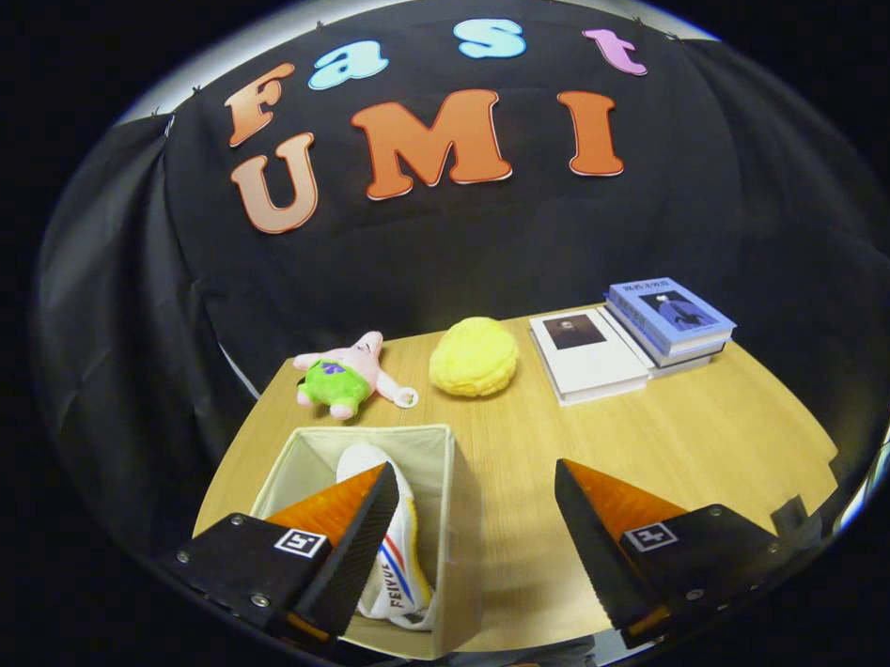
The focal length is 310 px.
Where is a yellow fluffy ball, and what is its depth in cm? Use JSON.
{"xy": [474, 357], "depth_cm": 48.6}
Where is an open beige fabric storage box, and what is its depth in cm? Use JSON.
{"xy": [428, 440], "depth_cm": 26.4}
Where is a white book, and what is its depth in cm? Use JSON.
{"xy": [588, 355], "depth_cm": 53.3}
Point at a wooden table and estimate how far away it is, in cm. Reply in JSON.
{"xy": [710, 431], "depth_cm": 35.1}
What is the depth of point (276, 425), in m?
0.53
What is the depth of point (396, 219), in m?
0.69
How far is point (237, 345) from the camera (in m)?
0.85
